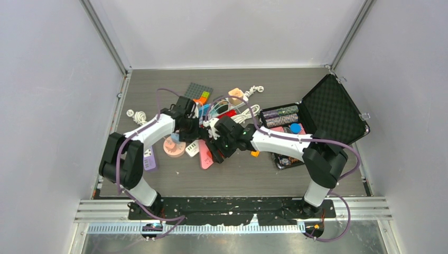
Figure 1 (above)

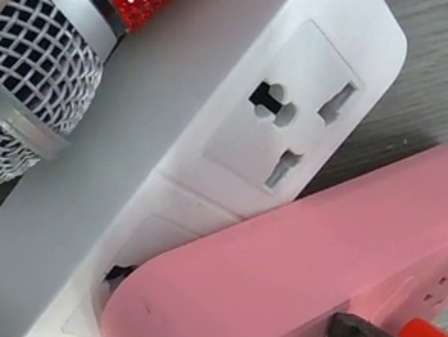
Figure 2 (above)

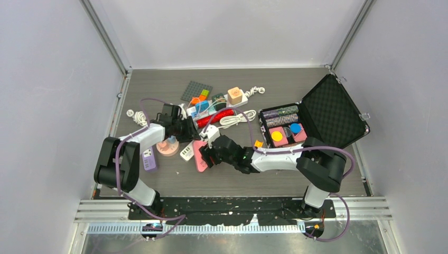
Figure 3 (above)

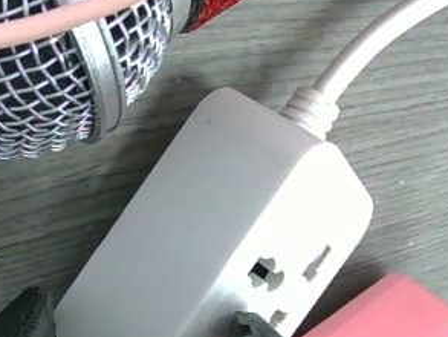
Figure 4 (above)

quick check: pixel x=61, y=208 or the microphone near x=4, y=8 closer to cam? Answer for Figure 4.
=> the microphone near x=4, y=8
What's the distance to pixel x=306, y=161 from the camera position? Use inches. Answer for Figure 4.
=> 5.4 in
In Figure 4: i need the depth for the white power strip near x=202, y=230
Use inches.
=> 5.5 in
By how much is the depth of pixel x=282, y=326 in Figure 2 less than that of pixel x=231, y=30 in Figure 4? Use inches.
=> 1.2 in
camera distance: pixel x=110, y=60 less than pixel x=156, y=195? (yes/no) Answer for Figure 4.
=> yes
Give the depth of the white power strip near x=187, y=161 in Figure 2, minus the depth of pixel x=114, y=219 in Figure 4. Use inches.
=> -1.1 in
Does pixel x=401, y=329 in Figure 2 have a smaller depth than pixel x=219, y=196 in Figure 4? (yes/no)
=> no
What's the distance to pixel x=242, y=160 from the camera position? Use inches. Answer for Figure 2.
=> 5.7 in
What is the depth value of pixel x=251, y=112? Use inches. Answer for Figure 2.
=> 5.5 in
